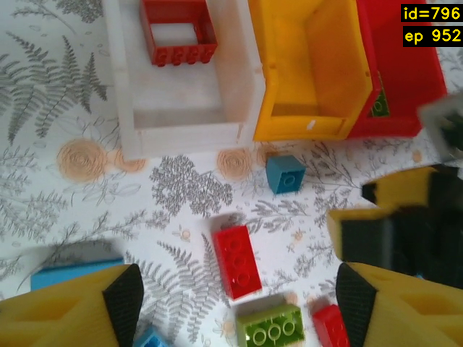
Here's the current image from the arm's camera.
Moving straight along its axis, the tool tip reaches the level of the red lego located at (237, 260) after 5.3 inches.
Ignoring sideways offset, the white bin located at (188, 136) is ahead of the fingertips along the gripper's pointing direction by 6.7 inches.
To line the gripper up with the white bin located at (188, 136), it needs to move 1.7 inches left.
